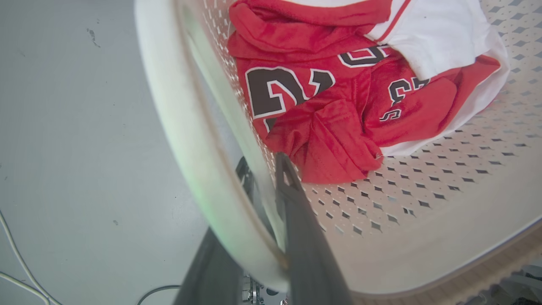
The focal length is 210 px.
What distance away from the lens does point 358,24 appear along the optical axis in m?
0.183

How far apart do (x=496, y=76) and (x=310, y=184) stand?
214 mm

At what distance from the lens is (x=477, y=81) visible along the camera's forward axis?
0.193m

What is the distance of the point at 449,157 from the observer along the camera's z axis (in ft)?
0.588

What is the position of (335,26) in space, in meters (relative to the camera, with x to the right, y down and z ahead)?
(0.060, -0.110, 0.190)

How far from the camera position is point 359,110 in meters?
0.213

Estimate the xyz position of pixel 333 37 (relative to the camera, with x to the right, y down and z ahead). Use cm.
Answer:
(5.8, -10.1, 19.2)

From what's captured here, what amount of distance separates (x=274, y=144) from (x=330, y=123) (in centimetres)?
6.1

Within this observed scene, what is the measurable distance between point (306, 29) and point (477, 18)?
17.4 centimetres

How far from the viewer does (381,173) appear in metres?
0.199

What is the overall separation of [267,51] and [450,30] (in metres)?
0.176

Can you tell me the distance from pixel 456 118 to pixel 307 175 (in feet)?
0.517

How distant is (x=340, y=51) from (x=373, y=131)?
85 millimetres

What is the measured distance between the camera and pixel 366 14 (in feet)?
0.586

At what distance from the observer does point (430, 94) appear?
193 millimetres

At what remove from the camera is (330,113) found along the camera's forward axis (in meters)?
0.210

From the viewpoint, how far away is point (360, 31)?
0.189 m

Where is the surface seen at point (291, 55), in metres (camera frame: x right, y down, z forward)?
(0.020, -0.086, 0.198)
